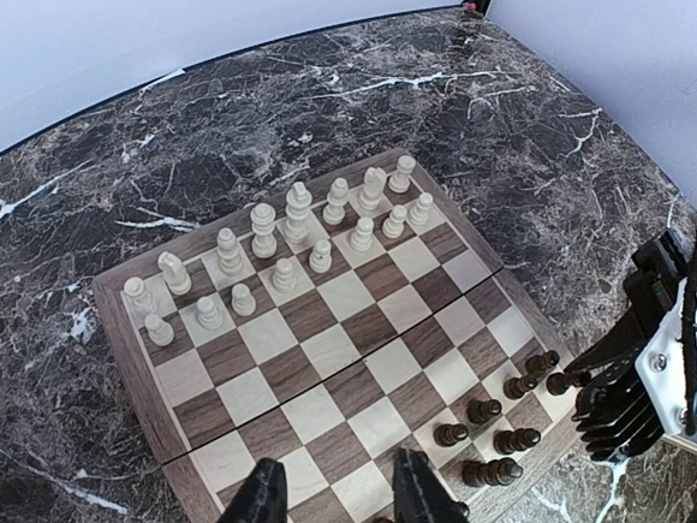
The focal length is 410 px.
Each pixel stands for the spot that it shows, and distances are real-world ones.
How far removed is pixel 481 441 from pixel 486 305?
10.0cm

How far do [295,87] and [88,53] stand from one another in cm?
23.9

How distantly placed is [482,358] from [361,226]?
127mm

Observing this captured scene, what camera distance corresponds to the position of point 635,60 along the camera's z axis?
49.2 centimetres

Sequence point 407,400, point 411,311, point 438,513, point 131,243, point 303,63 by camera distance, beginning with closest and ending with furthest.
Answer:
point 438,513 → point 407,400 → point 411,311 → point 131,243 → point 303,63

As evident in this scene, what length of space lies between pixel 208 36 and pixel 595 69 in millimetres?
604

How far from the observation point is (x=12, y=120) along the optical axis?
334 millimetres

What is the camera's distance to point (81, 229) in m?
0.304

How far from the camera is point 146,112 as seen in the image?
0.380 metres

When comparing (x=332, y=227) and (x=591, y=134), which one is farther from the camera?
(x=591, y=134)

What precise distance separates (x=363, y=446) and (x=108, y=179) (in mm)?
314

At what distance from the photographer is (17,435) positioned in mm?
215

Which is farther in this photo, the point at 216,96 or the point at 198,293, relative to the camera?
the point at 216,96

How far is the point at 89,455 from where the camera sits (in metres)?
0.223

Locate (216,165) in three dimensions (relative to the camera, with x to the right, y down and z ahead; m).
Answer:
(-0.120, -0.088, 0.357)

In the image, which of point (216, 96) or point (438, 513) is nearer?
point (438, 513)

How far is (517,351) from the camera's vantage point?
0.928 ft

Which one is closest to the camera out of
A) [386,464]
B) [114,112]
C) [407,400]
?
[386,464]

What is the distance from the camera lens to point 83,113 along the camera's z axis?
1.219 ft

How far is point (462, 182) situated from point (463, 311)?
0.153 m

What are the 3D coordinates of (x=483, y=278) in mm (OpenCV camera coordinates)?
(105, 13, 309)

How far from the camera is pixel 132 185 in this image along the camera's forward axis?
0.333 m

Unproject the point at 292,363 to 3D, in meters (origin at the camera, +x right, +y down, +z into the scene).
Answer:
(-0.035, 0.065, 0.256)
